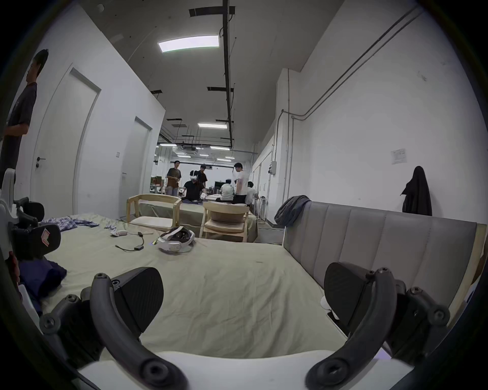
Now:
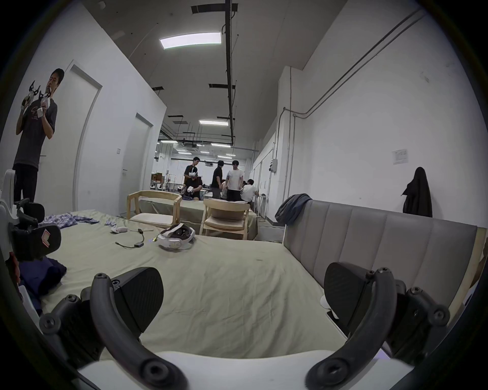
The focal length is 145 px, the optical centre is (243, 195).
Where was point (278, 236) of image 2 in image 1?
[277, 238]
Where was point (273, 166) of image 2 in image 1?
[273, 168]
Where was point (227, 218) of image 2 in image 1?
[227, 220]
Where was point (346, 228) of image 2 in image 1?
[345, 228]
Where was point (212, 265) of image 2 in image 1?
[212, 267]
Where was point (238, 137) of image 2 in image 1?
[237, 140]
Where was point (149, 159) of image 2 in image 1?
[148, 162]
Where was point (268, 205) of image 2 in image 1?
[267, 207]
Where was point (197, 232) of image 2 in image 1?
[196, 235]
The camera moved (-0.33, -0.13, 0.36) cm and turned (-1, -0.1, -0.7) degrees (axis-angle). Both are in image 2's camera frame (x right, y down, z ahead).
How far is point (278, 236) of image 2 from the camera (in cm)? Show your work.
Same point in image 1: (277, 238)
Lens distortion: small
Without the rotation = (277, 238) rotated by (1, 0.1, 0.7) degrees = (277, 236)
Disparity in x = 277 - 278 = -1 px, too small to triangulate
Depth ≈ 281.3 cm
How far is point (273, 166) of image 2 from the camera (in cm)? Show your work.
Same point in image 1: (273, 168)
Lens distortion: small
Without the rotation = (273, 168) rotated by (1, 0.1, 0.7) degrees = (274, 166)
Disparity in x = 274 - 273 = 1 px, too small to triangulate
Depth ≈ 410.3 cm
